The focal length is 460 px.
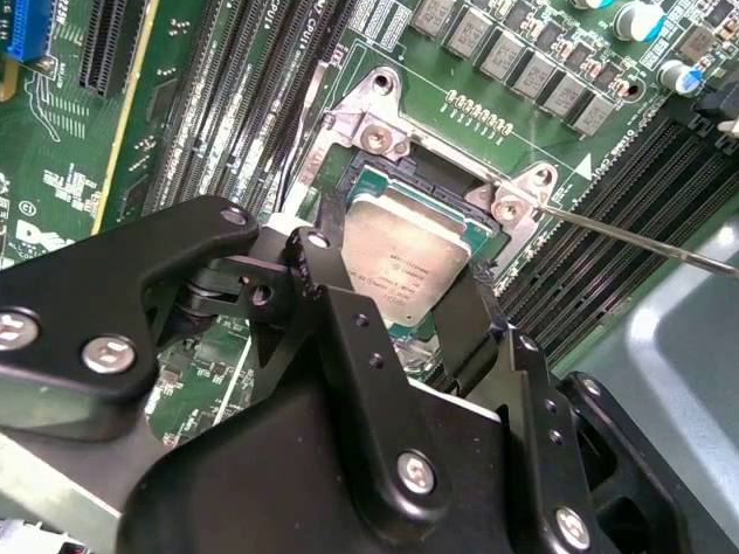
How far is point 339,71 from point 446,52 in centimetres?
2.9

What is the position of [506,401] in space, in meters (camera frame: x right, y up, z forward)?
(0.030, -0.027, 0.100)

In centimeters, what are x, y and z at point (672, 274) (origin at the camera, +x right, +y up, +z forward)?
(10.7, 0.1, 16.1)

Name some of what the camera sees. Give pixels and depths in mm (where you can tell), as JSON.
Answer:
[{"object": "thin wire locking lever", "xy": [650, 242]}, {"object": "cpu", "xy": [405, 258], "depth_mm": 147}]

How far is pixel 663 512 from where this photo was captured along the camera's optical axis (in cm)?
8.8

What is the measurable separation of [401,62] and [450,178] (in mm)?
37

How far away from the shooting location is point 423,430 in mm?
70

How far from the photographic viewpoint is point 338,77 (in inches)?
4.92

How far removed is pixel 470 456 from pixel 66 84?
0.140m

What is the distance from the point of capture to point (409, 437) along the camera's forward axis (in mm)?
67

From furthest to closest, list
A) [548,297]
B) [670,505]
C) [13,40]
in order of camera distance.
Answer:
[548,297]
[13,40]
[670,505]

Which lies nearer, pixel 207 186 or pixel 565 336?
pixel 207 186

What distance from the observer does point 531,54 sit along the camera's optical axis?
117 millimetres

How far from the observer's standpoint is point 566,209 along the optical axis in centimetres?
14.7

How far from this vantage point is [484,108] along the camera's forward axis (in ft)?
0.426

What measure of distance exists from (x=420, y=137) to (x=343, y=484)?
0.317ft

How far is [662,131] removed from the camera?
130mm

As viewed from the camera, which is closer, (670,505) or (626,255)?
(670,505)
